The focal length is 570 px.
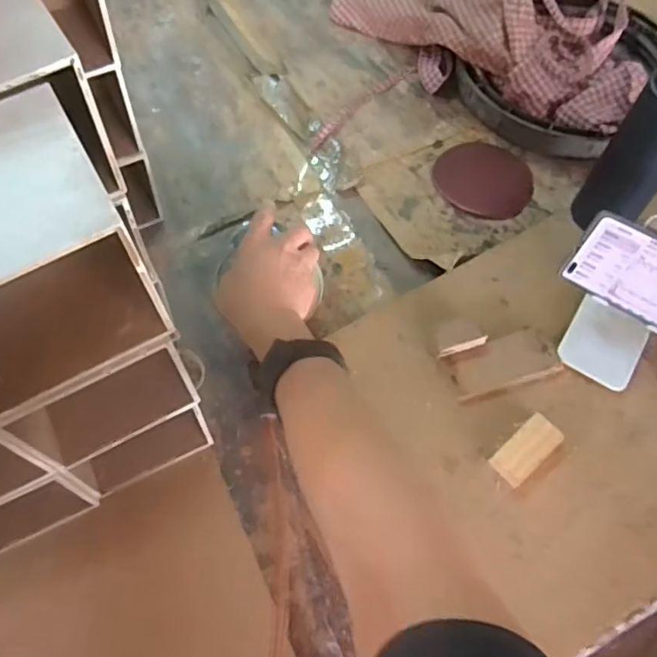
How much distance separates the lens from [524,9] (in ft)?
2.237

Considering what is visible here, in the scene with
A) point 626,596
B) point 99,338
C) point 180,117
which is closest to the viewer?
point 99,338

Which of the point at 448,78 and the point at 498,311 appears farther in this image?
the point at 448,78

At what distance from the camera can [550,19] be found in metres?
0.737

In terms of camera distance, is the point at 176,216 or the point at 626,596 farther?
the point at 176,216

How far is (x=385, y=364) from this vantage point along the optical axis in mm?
570

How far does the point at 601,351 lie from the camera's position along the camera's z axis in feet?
1.918

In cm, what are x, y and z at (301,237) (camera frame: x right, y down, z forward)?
(-2.7, -8.8, 53.9)

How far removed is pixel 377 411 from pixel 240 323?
16.0 cm

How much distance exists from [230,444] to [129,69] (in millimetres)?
552

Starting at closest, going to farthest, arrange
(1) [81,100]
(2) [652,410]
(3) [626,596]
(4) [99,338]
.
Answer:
(1) [81,100] < (4) [99,338] < (3) [626,596] < (2) [652,410]

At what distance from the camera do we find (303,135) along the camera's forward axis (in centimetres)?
70.1

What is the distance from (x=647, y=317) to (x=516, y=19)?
1.259ft

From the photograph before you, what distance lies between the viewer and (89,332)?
35.9 cm

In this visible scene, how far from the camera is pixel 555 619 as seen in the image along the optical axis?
1.570 ft

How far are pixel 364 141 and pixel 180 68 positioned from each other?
0.290 meters

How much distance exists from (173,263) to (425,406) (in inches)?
11.97

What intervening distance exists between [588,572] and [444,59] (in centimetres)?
61.3

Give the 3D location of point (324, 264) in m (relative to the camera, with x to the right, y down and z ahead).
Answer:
(-0.006, -0.073, 0.639)

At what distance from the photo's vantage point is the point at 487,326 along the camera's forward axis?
1.918ft

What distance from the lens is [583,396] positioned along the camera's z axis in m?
0.570

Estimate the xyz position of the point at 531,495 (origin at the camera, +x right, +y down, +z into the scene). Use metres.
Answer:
(0.168, 0.140, 0.520)
